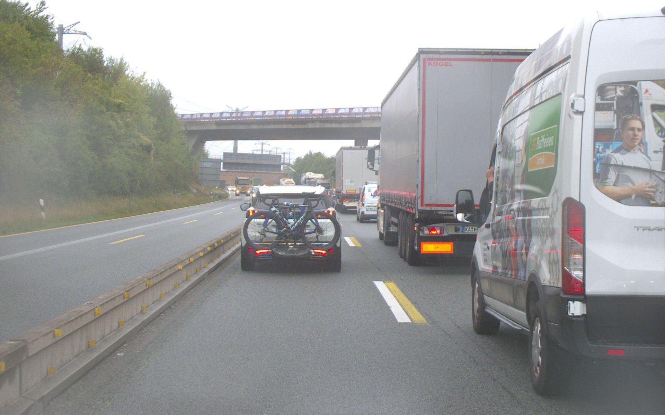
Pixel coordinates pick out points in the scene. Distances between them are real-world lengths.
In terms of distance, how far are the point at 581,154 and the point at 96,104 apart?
66.4 meters

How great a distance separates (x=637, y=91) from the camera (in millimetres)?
7518

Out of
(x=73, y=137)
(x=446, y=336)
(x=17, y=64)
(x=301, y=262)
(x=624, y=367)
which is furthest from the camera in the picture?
(x=17, y=64)

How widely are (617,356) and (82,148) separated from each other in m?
57.8

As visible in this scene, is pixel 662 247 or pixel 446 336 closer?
pixel 662 247

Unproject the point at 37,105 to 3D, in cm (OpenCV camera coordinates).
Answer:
(-1644, -544, 6659)

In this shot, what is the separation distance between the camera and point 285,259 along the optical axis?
2003 cm

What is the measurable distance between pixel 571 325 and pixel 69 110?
2512 inches

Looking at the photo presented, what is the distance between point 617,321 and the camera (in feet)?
24.4

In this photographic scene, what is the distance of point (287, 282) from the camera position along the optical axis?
19.3m

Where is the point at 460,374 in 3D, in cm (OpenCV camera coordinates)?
(108, 141, 983)

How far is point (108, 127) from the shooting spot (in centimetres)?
7127

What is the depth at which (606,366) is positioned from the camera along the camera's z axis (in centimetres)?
743

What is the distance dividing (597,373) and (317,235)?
42.2 ft

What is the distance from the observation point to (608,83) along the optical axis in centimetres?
758

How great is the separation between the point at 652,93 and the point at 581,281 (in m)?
1.27

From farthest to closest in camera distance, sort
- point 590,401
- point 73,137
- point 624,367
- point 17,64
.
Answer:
point 17,64, point 73,137, point 590,401, point 624,367

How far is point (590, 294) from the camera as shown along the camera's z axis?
7.60 m

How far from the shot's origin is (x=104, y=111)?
72224 mm

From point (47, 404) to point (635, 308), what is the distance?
382cm

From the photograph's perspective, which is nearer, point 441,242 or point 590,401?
point 590,401

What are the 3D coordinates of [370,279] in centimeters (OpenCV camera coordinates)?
(68, 128, 2008)

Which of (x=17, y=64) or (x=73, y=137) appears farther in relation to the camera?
(x=17, y=64)
